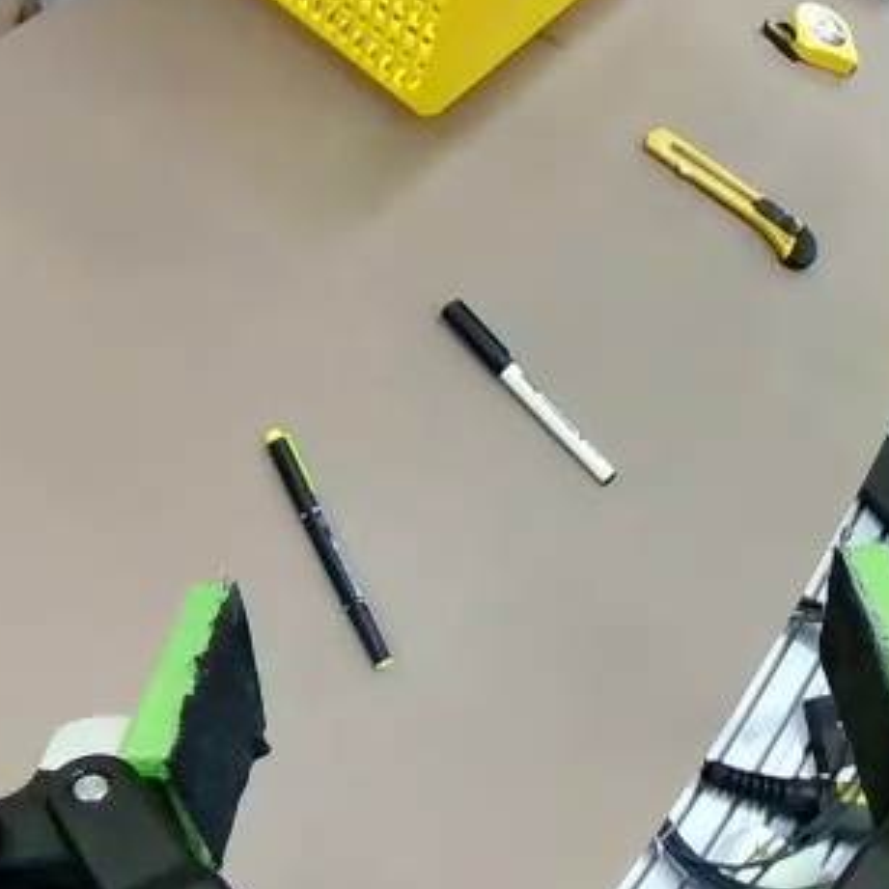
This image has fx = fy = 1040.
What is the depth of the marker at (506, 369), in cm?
60.0
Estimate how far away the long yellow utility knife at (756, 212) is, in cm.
73.8
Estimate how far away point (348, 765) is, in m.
0.47
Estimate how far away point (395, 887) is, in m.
0.45
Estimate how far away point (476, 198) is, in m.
0.66
